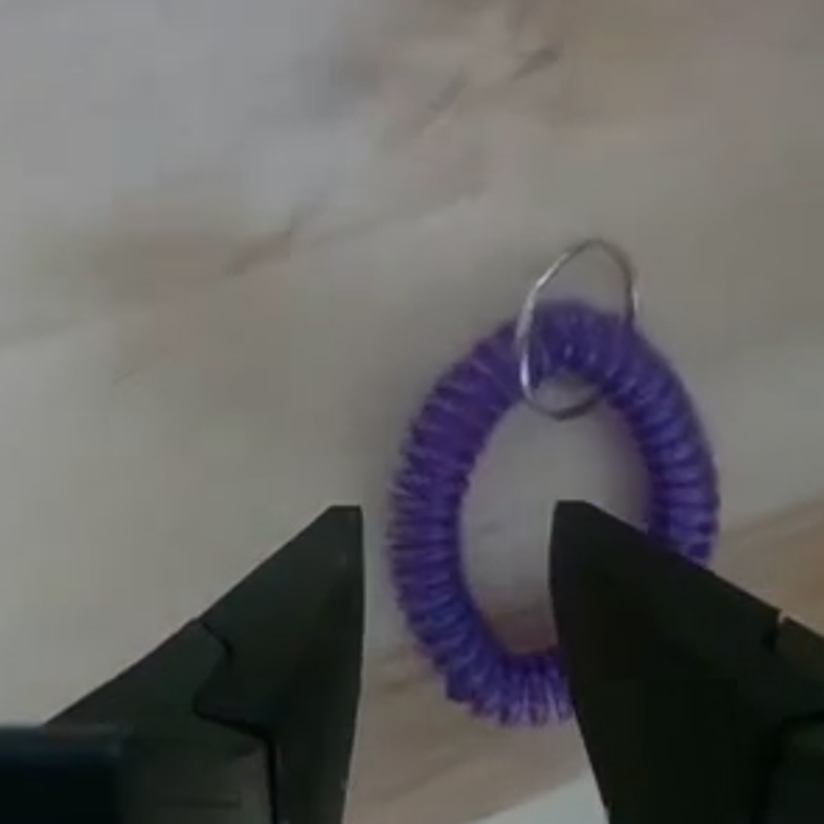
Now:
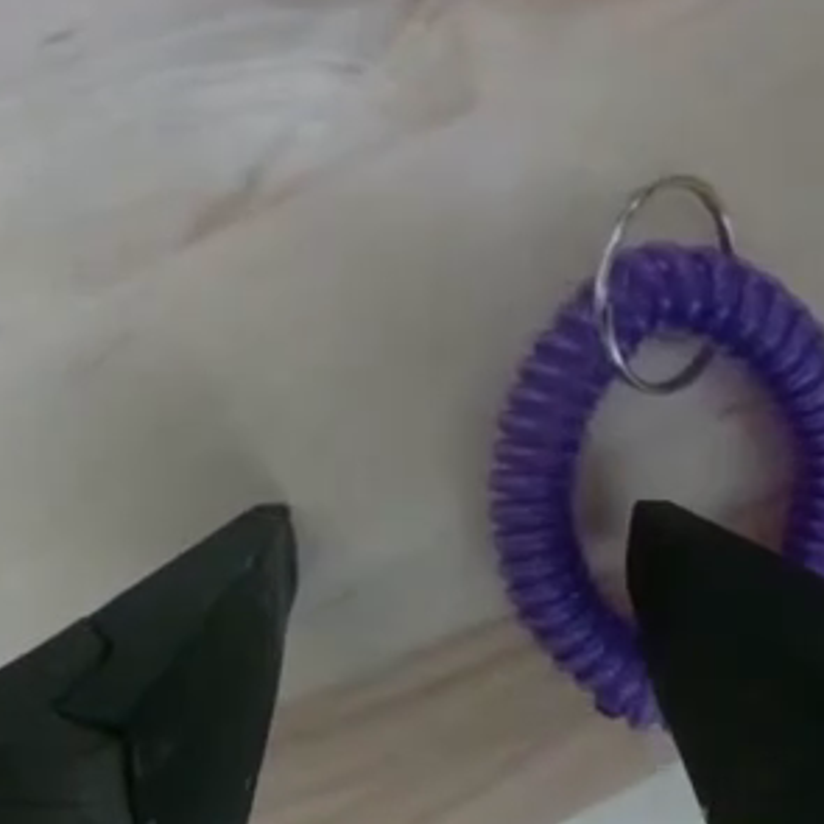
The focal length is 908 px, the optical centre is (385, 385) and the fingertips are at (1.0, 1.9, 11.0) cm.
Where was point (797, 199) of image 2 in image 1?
[702, 294]
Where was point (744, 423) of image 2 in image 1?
[612, 466]
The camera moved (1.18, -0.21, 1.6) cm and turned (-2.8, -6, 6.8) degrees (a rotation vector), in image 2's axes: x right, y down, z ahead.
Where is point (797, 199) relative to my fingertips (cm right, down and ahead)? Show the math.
Match in image 1: (702, 294)
Lens distortion: small
With the camera's turn undone = (702, 294) rotated by (2.8, 6, -6.8) degrees = (799, 199)
Shift in x = 799 - 797 = 2 px, too small to triangulate
Depth by eye ≈ 10.6 cm
Right of the camera = (x - centre x) × depth / focal length = (797 - 385) × 10.6 / 908 = 4.8 cm
Down from the camera = (y - centre y) × depth / focal length = (199 - 385) × 10.6 / 908 = -2.2 cm
Offset = (right, down, depth) - fingertips = (4.8, -2.2, 10.6) - (1.0, 1.9, 11.0) = (3.8, -4.1, -0.4) cm
Would the fingertips close on that exact spot? no
